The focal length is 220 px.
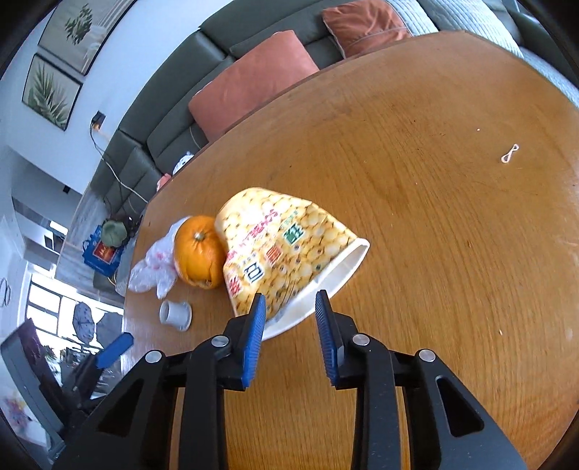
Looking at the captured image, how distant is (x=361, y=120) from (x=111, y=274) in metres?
1.88

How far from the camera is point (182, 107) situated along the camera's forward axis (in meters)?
0.83

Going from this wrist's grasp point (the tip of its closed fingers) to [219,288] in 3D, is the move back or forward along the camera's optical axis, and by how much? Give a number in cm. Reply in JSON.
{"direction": "forward", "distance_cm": 5.6}

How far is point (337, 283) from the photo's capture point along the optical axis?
12.4 centimetres

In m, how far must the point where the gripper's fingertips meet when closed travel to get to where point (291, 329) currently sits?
0.02

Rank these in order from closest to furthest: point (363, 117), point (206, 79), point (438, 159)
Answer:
point (438, 159), point (363, 117), point (206, 79)

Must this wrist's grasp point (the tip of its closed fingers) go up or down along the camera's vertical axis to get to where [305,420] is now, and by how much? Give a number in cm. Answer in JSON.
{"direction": "down", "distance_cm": 7.0}

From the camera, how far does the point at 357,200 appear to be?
0.14 metres

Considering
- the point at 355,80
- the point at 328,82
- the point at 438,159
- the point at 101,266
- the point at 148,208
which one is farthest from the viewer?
the point at 101,266

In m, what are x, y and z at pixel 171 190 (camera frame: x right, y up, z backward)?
(-0.218, 0.100, -0.360)

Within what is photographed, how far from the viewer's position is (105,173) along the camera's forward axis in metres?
1.14

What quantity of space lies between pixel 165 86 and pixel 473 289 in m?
1.29

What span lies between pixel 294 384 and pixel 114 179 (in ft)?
5.71

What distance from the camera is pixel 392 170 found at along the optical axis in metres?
0.14

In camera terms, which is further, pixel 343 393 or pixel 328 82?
pixel 328 82

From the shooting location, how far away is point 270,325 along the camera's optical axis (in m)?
0.12

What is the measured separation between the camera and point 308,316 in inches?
5.19

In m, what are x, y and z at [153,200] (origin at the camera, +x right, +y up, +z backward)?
(-0.298, 0.097, -0.416)

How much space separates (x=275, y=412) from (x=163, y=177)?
1.29 metres

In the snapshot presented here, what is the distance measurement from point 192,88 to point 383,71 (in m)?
0.99

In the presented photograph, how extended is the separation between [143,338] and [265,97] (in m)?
0.80

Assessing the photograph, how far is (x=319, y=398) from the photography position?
0.11m

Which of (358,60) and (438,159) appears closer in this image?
(438,159)

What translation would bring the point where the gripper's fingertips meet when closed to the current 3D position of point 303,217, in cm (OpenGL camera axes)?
(0.7, 5.3, -0.2)

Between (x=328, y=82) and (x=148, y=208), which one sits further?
(x=148, y=208)

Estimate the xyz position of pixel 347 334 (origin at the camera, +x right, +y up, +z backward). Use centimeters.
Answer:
(2.3, -3.6, -8.1)

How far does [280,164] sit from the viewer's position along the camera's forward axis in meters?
0.20
